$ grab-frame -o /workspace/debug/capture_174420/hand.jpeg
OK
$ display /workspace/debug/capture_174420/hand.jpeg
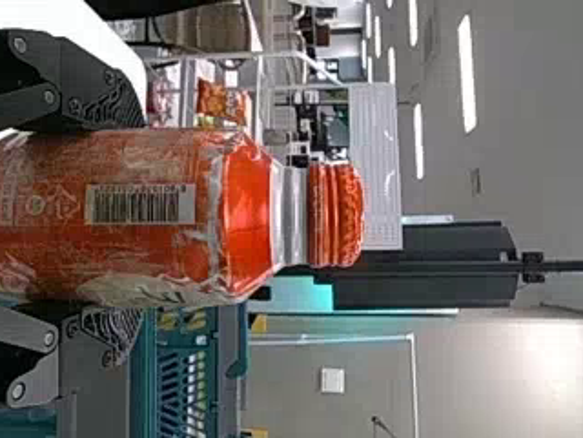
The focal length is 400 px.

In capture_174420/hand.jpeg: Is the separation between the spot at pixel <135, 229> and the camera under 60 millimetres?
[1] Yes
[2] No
[2]
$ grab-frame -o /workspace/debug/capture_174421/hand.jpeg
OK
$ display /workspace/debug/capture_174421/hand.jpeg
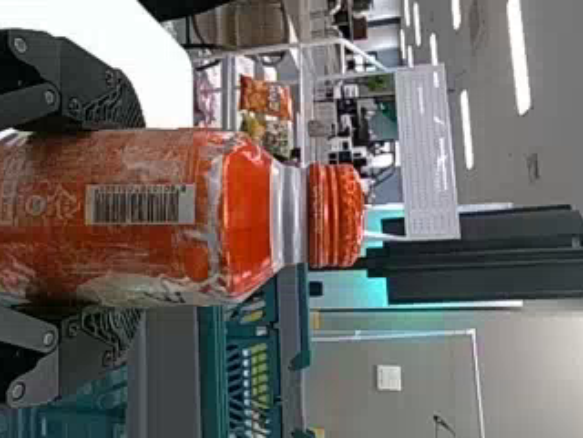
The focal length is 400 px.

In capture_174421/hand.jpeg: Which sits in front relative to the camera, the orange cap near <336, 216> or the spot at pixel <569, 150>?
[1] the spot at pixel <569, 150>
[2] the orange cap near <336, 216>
[2]
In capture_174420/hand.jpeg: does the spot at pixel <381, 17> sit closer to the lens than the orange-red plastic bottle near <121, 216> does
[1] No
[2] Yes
[1]
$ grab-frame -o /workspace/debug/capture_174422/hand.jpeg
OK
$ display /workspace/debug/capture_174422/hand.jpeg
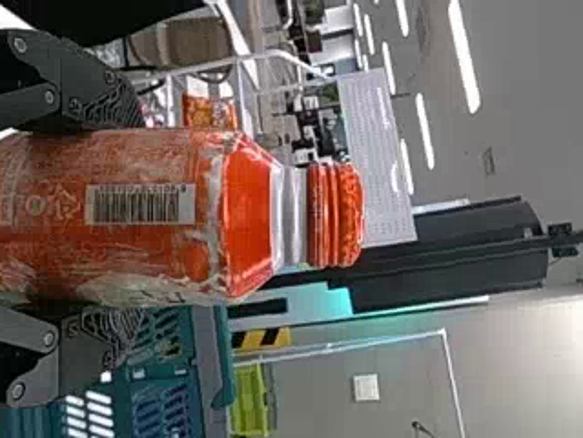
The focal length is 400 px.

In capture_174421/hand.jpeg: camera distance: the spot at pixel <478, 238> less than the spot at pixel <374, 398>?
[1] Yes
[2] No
[1]
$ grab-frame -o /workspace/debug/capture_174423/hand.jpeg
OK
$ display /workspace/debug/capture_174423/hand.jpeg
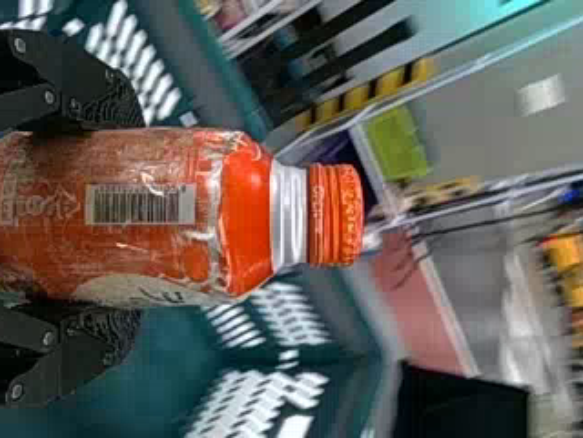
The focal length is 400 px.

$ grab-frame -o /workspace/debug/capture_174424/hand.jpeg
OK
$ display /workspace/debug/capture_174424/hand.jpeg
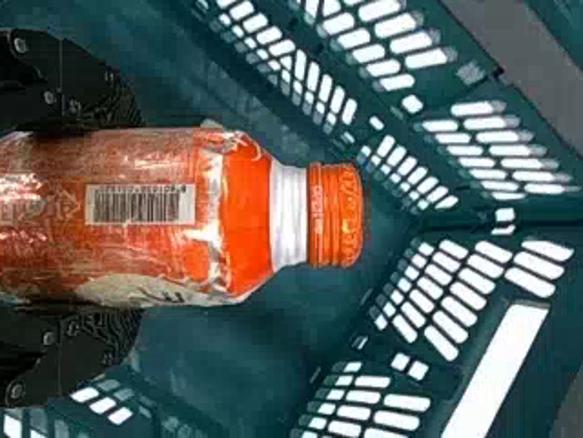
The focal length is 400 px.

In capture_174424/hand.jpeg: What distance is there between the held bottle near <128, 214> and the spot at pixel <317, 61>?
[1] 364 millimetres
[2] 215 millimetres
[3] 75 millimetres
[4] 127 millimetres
[2]
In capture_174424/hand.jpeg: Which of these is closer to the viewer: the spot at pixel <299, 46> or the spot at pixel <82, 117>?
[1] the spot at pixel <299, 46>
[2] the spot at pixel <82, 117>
[2]
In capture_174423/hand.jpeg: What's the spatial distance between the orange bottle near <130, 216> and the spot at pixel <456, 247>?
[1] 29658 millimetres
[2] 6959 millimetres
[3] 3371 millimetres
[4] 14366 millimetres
[3]
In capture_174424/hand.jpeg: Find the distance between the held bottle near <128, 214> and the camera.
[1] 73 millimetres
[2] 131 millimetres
[2]
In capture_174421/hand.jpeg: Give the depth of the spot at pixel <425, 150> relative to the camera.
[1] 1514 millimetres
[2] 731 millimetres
[1]
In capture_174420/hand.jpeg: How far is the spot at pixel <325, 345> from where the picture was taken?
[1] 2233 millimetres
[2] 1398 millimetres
[1]
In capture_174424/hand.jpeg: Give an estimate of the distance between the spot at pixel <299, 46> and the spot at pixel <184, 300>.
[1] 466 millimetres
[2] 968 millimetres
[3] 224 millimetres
[3]
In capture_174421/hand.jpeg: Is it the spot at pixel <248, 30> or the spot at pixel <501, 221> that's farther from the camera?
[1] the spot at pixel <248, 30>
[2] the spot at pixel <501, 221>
[1]
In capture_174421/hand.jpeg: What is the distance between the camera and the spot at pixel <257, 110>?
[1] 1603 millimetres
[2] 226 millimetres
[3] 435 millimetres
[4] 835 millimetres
[1]
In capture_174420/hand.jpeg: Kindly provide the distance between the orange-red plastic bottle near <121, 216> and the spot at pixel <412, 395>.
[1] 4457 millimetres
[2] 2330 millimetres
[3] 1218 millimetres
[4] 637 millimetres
[2]
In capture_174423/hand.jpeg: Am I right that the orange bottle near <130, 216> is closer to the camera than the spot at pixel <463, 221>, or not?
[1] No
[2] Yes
[2]
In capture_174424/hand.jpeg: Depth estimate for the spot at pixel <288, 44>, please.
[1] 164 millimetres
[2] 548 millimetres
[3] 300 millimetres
[3]
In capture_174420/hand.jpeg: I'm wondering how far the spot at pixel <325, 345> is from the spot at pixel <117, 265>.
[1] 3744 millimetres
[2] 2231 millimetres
[2]
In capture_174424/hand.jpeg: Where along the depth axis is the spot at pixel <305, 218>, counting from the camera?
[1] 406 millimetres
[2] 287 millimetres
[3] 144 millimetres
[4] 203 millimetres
[3]
